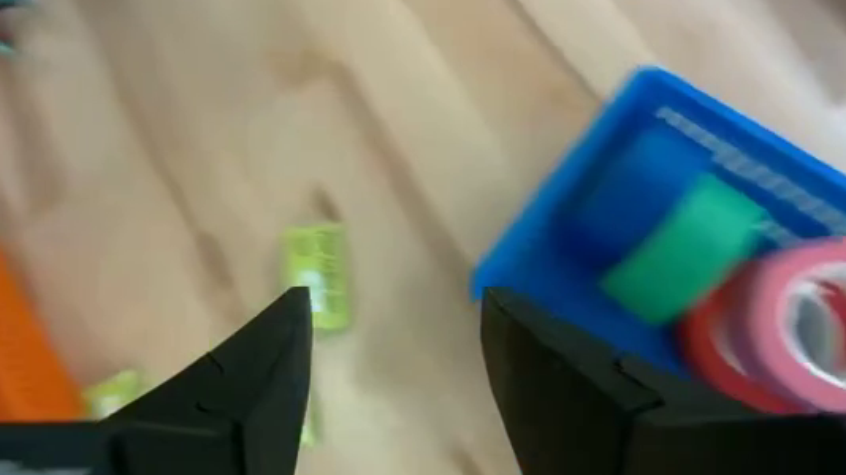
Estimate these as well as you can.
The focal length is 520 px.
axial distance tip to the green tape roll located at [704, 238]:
71 millimeters
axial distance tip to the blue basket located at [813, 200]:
89 millimeters
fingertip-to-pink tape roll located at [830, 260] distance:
173 millimeters
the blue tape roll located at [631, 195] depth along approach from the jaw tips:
85 millimeters
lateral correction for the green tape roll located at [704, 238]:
right
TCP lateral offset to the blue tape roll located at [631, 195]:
89 millimeters right
